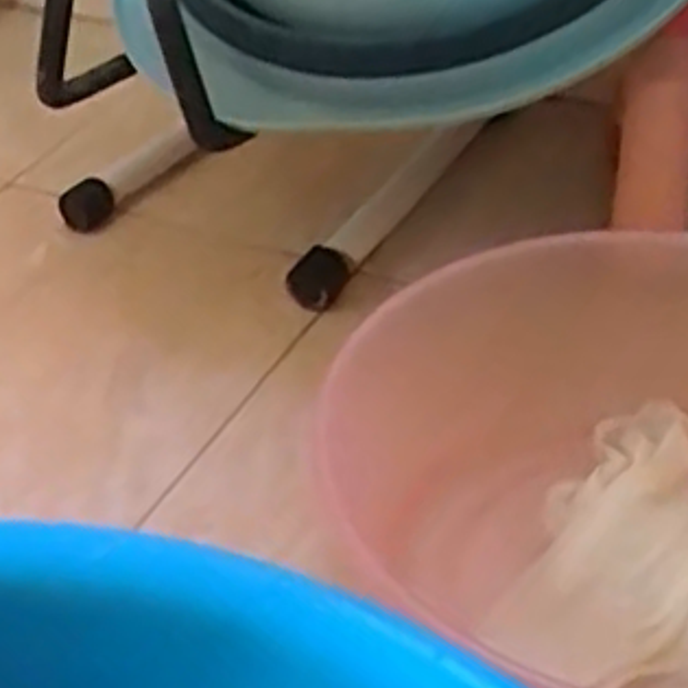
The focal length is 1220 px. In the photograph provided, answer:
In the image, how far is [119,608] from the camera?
1.253 ft

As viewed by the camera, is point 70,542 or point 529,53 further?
point 529,53

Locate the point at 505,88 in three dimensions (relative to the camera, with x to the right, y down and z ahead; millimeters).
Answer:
(86, -136, 651)

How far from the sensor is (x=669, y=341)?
681 millimetres

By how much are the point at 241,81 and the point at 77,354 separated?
200 millimetres

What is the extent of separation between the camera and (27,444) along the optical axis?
2.263 feet

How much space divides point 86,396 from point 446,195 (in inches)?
11.70

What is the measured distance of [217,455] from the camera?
2.239 feet

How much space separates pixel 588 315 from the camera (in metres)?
0.699

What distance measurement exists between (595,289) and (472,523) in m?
0.166

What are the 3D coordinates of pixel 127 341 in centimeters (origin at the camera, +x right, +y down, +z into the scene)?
(-13.7, -0.1, 76.5)

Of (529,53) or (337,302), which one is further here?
(337,302)

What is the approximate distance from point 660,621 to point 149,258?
0.436 m

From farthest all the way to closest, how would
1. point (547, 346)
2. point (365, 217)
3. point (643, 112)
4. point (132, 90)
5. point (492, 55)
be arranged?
point (132, 90) > point (365, 217) > point (643, 112) > point (547, 346) > point (492, 55)

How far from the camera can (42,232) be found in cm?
85.6

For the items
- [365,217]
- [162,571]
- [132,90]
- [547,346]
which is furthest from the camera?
[132,90]

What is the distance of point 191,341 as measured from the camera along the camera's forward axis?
0.767 metres

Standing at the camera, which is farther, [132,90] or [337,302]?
[132,90]

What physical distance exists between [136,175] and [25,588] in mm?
762

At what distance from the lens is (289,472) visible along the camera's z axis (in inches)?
26.04

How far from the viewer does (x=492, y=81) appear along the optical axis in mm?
652

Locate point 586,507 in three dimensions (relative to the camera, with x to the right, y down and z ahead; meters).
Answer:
(0.112, 0.076, 0.590)

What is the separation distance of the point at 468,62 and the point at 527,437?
20.1 centimetres
